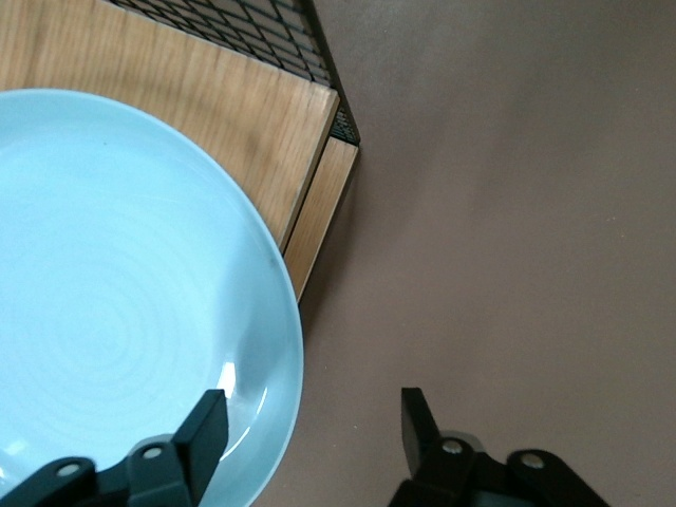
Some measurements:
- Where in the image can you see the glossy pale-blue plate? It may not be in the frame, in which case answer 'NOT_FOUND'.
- 116,297
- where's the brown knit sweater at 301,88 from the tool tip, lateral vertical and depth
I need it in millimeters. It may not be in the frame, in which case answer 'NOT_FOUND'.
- NOT_FOUND
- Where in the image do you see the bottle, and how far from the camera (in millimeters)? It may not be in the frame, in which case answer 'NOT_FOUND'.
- NOT_FOUND
